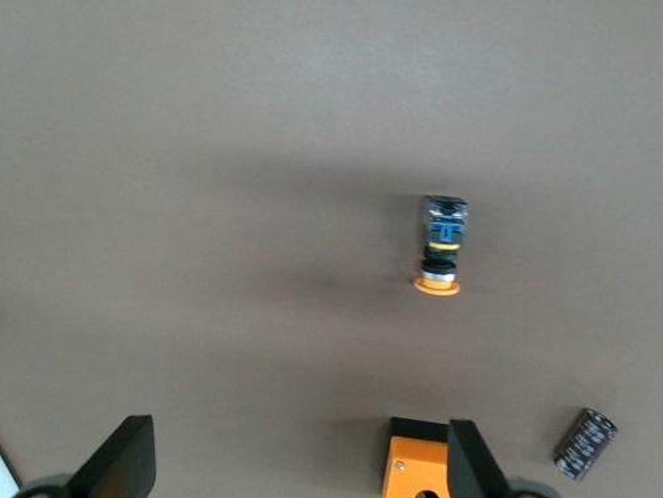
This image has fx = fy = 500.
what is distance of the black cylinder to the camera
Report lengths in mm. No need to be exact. Estimated at 460 mm.
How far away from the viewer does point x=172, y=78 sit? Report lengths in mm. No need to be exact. 426 mm from the camera.
